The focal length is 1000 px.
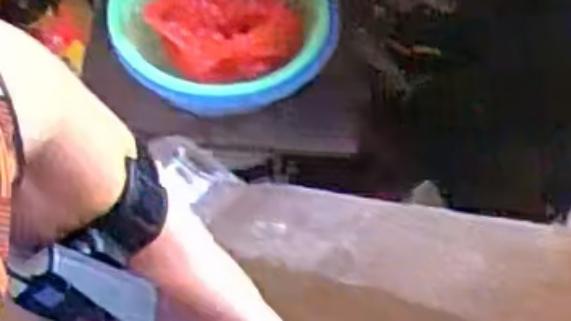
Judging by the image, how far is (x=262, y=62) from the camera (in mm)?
1316

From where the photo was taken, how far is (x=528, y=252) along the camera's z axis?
2.705 feet

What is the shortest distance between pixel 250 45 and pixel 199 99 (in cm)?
9.9

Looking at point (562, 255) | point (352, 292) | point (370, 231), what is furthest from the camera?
point (370, 231)

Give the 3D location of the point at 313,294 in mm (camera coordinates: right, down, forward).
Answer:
(27, 126, 949)

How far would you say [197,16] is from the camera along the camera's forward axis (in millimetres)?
1334

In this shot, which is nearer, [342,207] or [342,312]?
[342,312]

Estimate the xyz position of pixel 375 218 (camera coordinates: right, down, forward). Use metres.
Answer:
(0.091, 0.059, 1.020)

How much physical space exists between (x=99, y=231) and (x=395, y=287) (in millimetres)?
433

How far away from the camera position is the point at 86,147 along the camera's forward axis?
484 millimetres

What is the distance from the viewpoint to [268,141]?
4.653 ft

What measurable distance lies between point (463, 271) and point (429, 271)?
0.03 metres

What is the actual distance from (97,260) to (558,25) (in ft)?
4.58

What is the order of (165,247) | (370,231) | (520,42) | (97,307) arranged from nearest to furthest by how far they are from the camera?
(97,307) → (165,247) → (370,231) → (520,42)

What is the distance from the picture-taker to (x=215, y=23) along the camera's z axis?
1335mm

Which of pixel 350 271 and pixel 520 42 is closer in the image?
pixel 350 271

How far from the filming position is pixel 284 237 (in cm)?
108.9

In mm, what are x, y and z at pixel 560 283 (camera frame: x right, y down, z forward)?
(211, 94, 772)

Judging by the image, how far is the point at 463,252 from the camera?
2.882 feet

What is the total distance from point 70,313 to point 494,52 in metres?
1.43

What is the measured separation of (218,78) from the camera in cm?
131.6

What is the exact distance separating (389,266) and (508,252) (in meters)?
0.12

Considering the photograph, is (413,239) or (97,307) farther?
(413,239)
